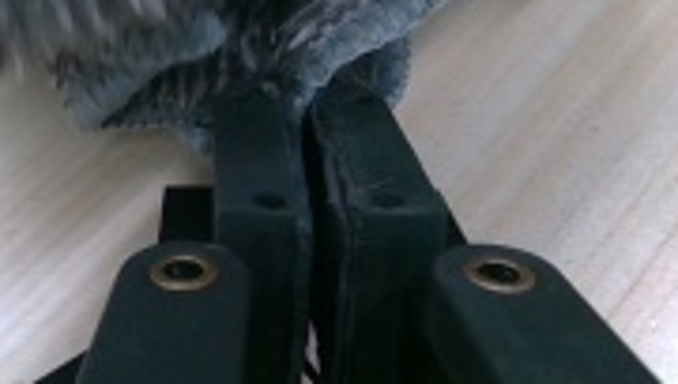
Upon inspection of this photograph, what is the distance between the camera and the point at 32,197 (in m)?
0.126

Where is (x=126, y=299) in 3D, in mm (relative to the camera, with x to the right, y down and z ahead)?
(-18, 9, 68)

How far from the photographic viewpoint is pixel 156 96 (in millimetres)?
110

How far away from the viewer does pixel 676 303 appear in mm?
129

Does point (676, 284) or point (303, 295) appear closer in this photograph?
point (303, 295)

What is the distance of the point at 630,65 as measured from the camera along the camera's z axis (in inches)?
5.73

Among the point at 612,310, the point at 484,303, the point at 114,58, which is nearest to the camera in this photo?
the point at 484,303

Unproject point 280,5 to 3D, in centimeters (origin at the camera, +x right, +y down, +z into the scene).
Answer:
(-0.8, -2.4, 10.4)

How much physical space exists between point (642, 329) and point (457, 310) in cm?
6.6

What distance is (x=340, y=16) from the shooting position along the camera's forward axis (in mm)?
101

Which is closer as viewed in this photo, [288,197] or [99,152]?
[288,197]

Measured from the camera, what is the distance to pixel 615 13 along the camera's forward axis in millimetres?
150

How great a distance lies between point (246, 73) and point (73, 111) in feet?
0.112

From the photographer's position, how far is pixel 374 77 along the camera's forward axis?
11.8 centimetres

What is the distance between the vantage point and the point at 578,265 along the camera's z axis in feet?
0.427

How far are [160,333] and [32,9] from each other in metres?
0.037

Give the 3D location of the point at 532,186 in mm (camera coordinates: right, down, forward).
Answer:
(30, -1, 135)

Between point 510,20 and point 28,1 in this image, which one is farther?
point 510,20

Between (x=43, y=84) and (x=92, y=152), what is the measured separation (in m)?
0.016

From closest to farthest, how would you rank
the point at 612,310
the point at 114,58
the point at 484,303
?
the point at 484,303, the point at 114,58, the point at 612,310

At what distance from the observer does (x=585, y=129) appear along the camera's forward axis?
0.140 meters

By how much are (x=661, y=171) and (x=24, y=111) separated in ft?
0.342
